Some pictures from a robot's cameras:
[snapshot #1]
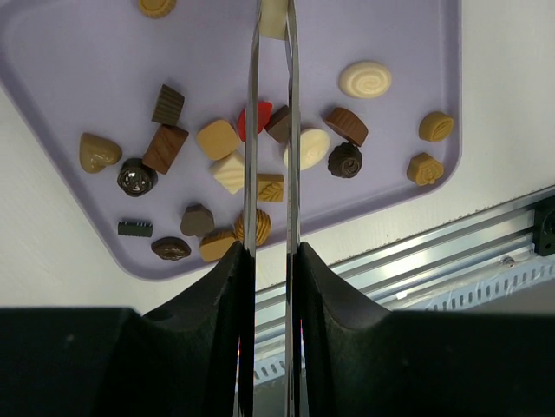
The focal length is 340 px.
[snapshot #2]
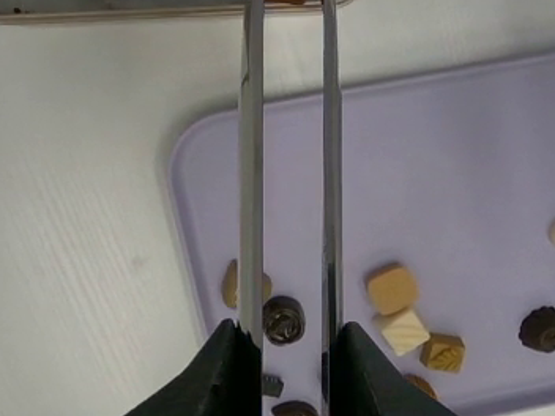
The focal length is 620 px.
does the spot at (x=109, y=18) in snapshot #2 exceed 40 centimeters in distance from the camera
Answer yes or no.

No.

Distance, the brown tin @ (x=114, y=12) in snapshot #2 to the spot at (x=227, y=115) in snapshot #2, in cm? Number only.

8.3

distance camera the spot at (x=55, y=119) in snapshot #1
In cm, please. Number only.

23.5

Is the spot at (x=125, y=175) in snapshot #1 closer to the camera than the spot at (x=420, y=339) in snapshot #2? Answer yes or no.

Yes.

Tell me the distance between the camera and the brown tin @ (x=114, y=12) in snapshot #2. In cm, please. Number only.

27.5

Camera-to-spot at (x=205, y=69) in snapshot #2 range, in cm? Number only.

33.7

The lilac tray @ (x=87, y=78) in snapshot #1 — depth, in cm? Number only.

22.7

